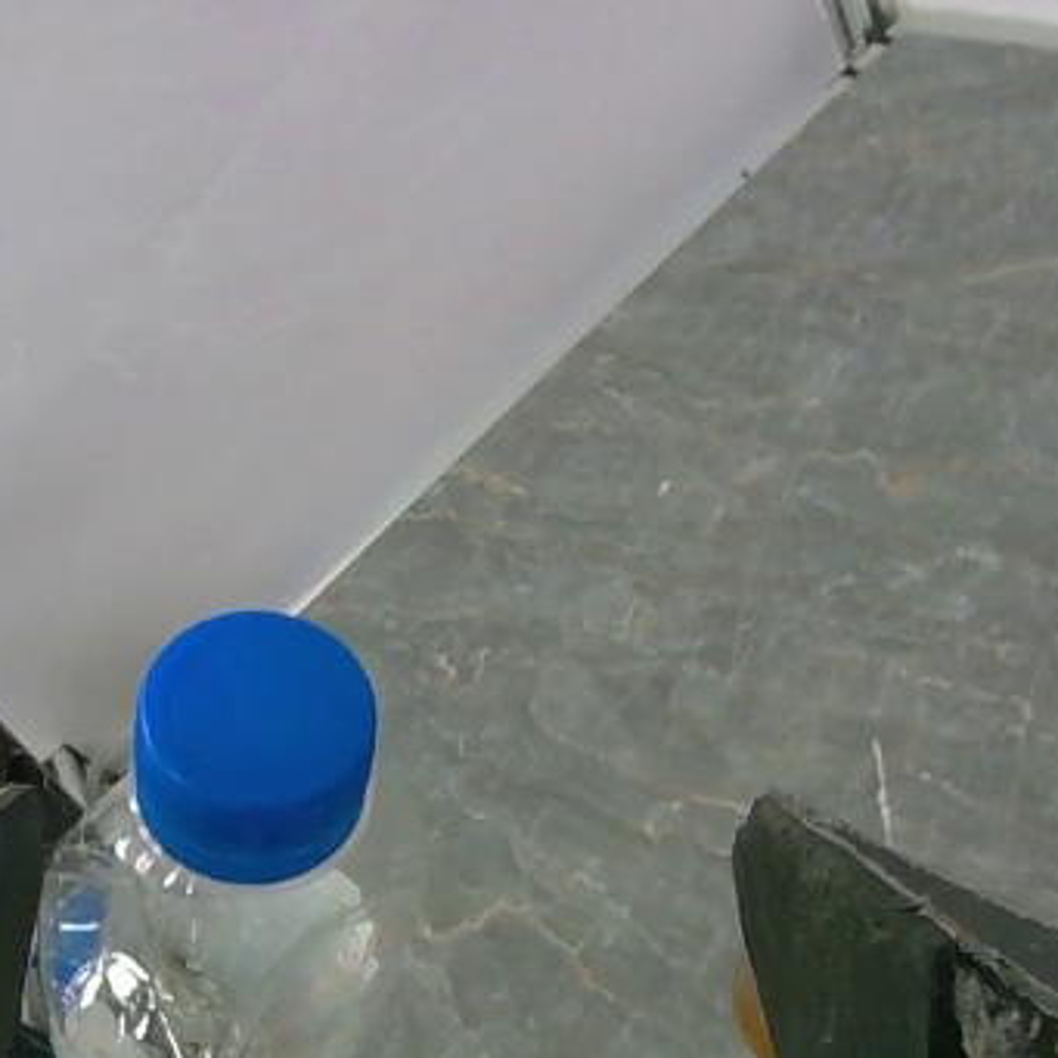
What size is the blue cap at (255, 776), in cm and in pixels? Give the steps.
Physical size ~ 3.5 cm
Opposite edges: (255, 612), (255, 882)
Size in pixels = 882 - 612 = 270 px
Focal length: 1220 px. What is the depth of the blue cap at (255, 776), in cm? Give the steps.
Depth = focal length * physical size / size in pixels = 1220 * 3.5 / 270 = 15.8 cm
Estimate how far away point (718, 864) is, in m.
0.504
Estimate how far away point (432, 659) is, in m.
0.670
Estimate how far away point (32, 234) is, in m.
0.656
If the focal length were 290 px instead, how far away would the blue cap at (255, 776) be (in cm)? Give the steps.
Depth = focal length * physical size / size in pixels = 290 * 3.5 / 270 = 3.8 cm
